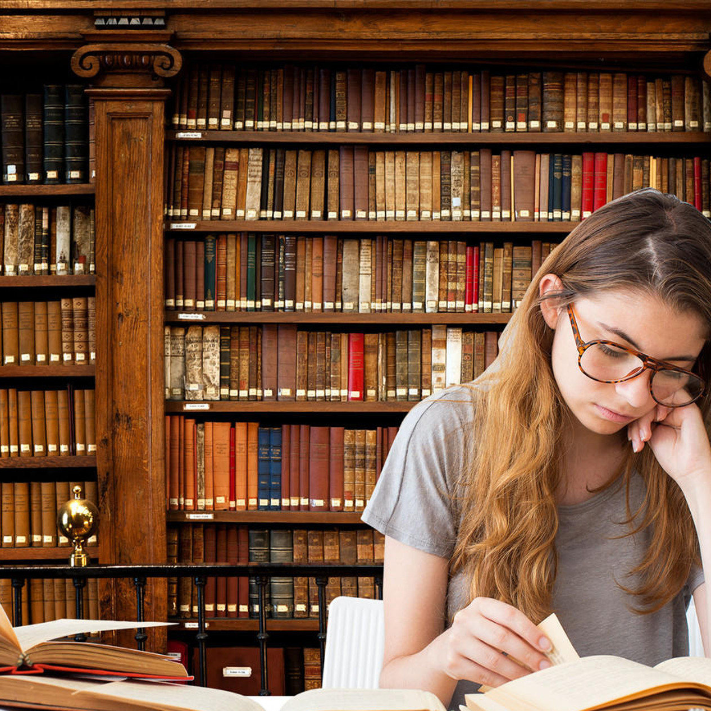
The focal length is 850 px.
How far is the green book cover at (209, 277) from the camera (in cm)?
295.9
